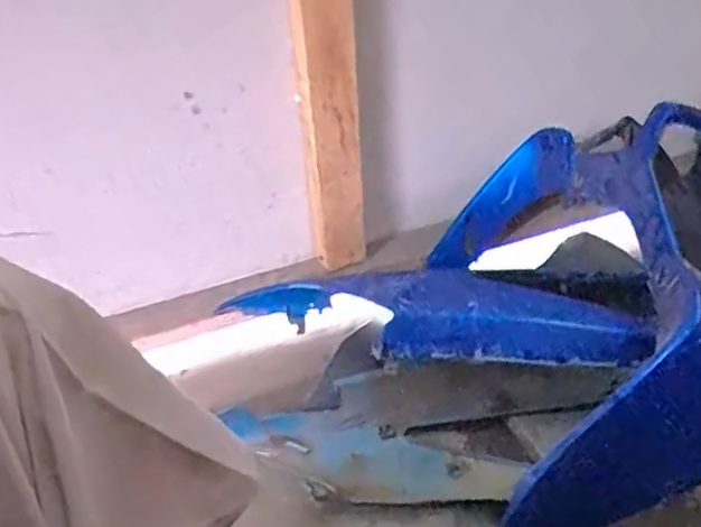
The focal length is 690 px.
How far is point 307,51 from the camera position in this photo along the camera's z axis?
780 millimetres

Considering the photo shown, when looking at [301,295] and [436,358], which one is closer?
[436,358]

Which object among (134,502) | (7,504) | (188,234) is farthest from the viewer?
(188,234)

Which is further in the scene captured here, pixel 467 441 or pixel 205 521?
pixel 467 441

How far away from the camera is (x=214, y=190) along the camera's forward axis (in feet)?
3.043

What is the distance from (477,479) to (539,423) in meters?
0.107

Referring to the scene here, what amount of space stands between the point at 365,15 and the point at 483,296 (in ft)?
1.384

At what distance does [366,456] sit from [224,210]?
38.3 cm

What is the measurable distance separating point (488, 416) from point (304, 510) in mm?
244

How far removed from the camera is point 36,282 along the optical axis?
0.378 metres

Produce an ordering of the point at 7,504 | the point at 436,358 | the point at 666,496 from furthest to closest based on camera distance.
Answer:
the point at 436,358
the point at 666,496
the point at 7,504

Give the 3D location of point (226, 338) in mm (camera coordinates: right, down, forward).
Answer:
(-161, 97, 901)

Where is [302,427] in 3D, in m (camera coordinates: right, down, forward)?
(-0.058, 0.199, 0.837)

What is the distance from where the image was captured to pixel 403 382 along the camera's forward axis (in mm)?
831

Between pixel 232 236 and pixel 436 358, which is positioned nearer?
pixel 436 358

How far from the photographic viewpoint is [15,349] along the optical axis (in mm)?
348

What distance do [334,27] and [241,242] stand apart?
346 mm

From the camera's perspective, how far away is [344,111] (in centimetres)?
80.4

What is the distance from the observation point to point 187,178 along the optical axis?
903 millimetres

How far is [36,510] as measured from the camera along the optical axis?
36.3cm

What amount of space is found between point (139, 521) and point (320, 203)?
18.60 inches

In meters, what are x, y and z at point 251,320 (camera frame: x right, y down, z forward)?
(-0.127, 0.073, 0.889)

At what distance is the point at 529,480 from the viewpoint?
0.639 metres
